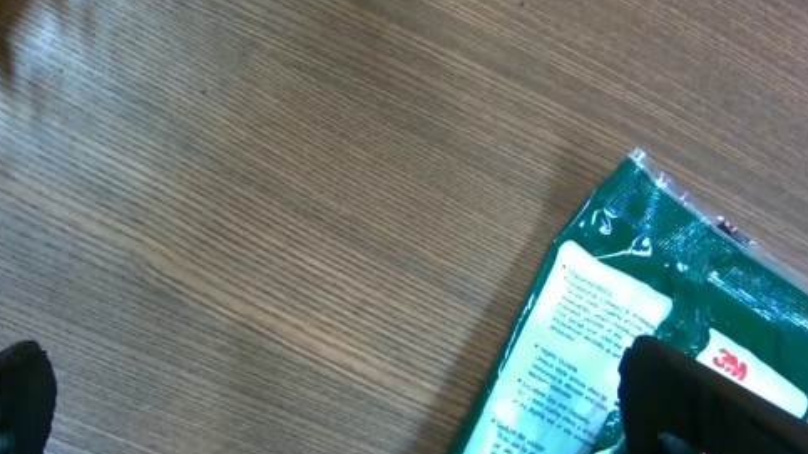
the green packet left-right relation to gripper: right
fingertips to the green packet along approach axis: 11.8 centimetres
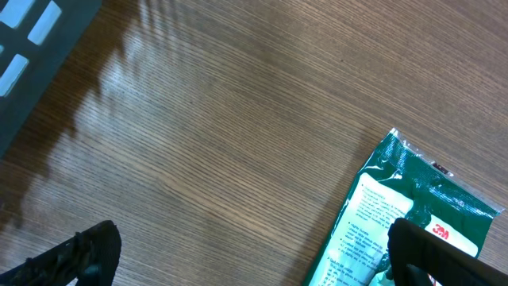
the packet left-right relation to gripper: right
fingertips to the packet along approach axis: 11.8 centimetres
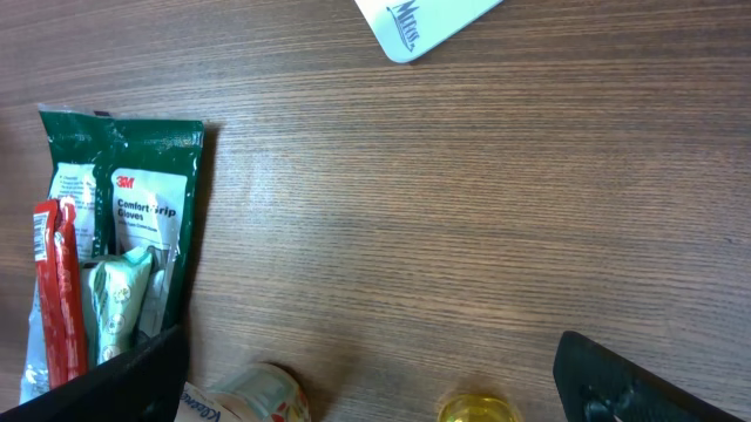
the pale green packet seen at (113, 274) left-right relation to gripper: left
fingertips to the pale green packet seen at (113, 274) along approach axis: 13.6 centimetres
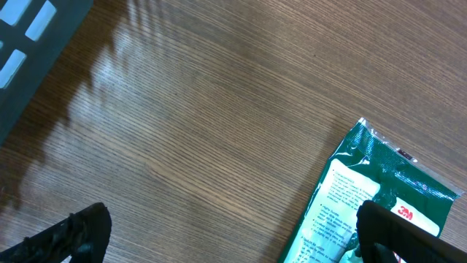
the packet left-right relation to gripper: right
fingertips to the packet along approach axis: 11.4 centimetres
